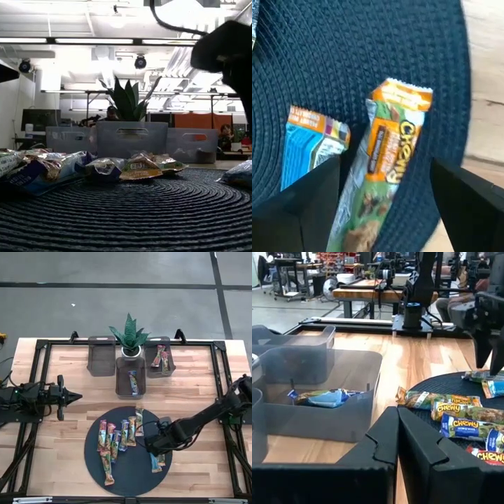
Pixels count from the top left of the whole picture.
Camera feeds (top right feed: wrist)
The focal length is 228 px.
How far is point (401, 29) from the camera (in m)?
0.116
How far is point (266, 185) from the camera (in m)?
0.152
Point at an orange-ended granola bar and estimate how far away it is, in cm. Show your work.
Position in the image: (385, 157)
Opposite edges: (353, 163), (403, 176)
Apparent size = sqrt((403 - 353)^2 + (176 - 163)^2) = 52 px
True size ≈ 2.6 cm
Depth = focal length * true size / apparent size = 228 * 2.6 / 52 = 11.4 cm
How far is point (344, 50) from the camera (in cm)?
12.3
